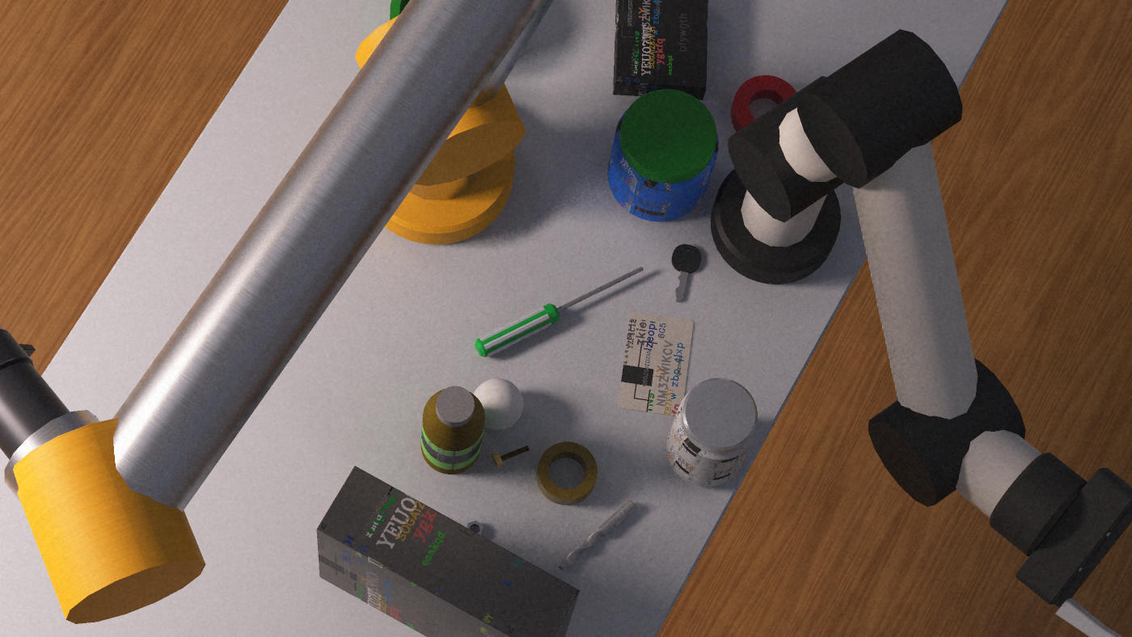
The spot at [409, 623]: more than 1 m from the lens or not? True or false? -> true
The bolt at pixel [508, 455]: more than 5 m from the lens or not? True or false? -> false
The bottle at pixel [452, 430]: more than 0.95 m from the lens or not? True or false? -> true
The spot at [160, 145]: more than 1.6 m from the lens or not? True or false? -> true
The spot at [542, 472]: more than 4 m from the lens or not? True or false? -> false
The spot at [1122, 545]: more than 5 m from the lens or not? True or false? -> false
